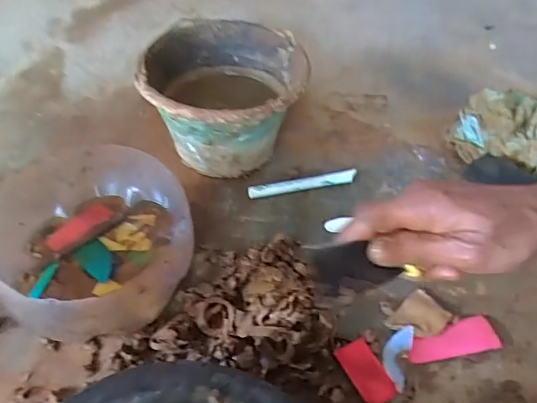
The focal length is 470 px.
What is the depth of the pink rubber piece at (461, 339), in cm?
56.2
